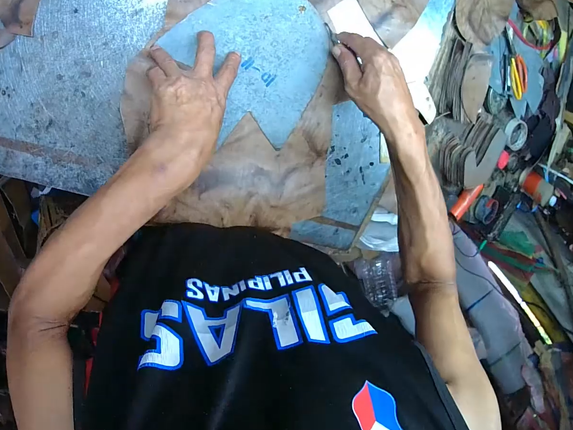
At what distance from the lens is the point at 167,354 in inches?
7.75

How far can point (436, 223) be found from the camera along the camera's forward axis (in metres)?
0.325

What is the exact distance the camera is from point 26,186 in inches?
42.46

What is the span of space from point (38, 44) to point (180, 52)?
0.197 m

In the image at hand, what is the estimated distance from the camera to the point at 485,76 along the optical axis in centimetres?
40.5

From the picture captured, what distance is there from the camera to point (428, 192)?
31.4 centimetres

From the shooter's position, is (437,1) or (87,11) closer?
(87,11)

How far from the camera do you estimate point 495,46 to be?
0.427m

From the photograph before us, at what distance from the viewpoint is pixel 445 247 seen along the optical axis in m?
0.331

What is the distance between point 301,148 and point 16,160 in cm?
42.6

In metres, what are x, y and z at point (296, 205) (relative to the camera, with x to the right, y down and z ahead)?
(0.015, -0.014, 0.440)

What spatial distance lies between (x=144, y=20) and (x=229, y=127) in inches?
7.12

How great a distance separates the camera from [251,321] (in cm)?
24.0

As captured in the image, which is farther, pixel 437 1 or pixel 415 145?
pixel 437 1

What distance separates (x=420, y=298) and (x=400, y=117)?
0.227 m

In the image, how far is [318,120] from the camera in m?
0.389

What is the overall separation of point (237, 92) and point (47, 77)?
0.259 m

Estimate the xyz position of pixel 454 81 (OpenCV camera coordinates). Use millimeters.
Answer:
(307, -230, 423)

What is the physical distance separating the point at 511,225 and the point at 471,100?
2.307 ft

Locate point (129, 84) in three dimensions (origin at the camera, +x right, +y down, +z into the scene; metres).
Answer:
(-0.188, -0.158, 0.294)
